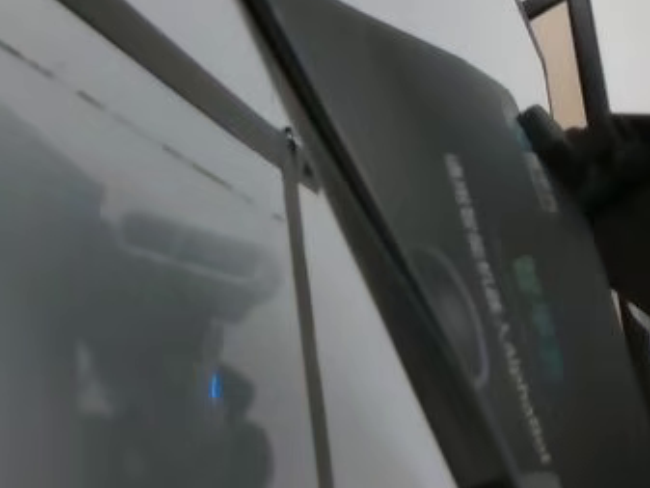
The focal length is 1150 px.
Of the spot at pixel (498, 72) and the spot at pixel (31, 479), the lower depth value goes to the spot at pixel (31, 479).
The image puts the spot at pixel (105, 41) at a depth of 11.7 inches.
From the viewpoint of this photo, the spot at pixel (182, 184) is 13.0 inches away.
Of the spot at pixel (328, 278) and the spot at pixel (568, 41), the one nearer the lens is the spot at pixel (328, 278).
